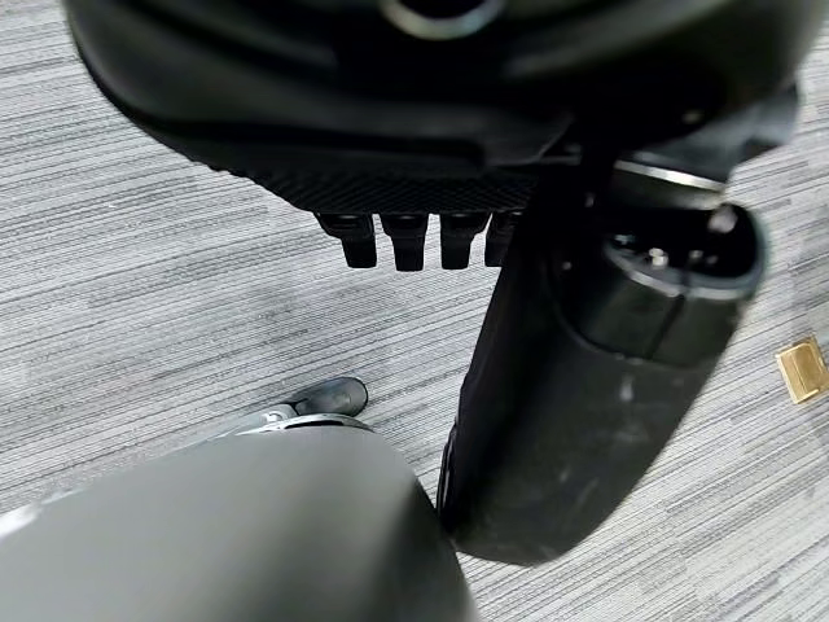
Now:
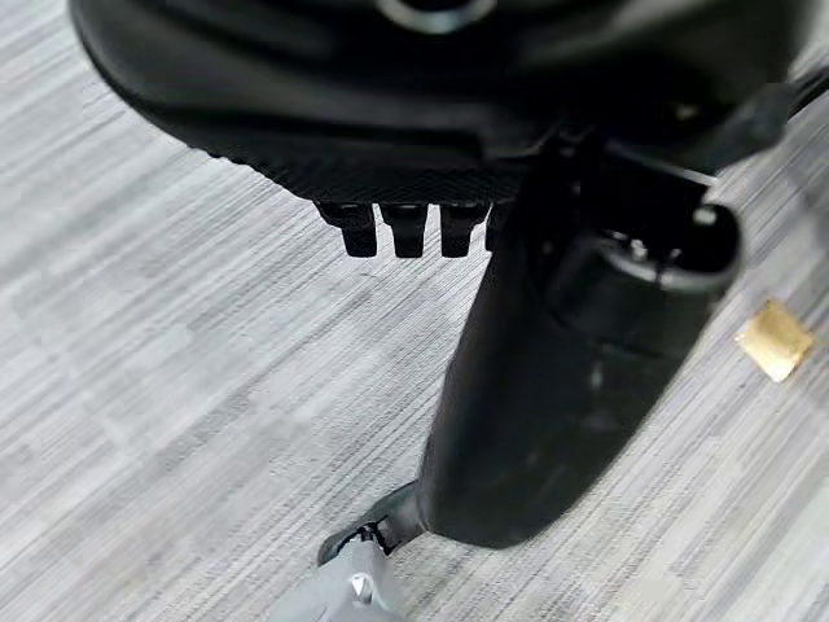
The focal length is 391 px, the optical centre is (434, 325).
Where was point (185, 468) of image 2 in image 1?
[304, 269]
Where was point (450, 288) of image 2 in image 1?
hidden
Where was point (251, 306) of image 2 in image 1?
hidden
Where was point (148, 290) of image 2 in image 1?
hidden
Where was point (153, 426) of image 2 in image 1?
[288, 224]
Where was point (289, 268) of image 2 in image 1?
hidden
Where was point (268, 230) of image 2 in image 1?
hidden
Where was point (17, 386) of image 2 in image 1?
hidden
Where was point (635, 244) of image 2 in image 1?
on the gripper
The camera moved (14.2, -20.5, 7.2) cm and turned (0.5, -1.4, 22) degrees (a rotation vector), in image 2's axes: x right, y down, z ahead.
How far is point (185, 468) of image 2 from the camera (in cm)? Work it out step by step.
Same point in image 1: (304, 269)
Lens distortion: small
Without the rotation = (304, 269) rotated by (-0.5, 1.4, -22) degrees = (304, 323)
Parallax in y = 323 - 468 = -145 px
Pixels from centre = 323 - 325 = -2 px
Depth = (focal length * move down - pixels from centre * move ahead) / parallax = (391 * (-20.5) - (-2) * 7.2) / (-145) = (-8015.5 - (-14.4)) / (-145) = -8001.1 / (-145) = 55.2 cm
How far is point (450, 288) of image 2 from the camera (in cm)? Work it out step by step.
Same point in image 1: hidden, so can't triangulate
Depth by eye ≈ 64.9 cm
